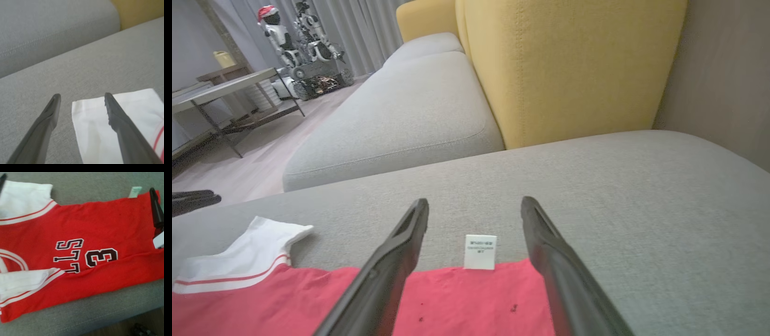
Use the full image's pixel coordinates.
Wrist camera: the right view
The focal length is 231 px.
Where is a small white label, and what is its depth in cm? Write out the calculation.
Location: (480, 251)
Opposite edges: (479, 269), (481, 234)
Size in pixels = √((481 - 479)² + (269 - 234)²) = 35 px
Actual size ≈ 3.0 cm
Distance from the camera = focal length · actual size / size in pixels = 231 · 3.0 / 35 = 19.8 cm
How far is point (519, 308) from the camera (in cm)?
17.3
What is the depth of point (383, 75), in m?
1.10
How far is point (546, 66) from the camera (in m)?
0.39
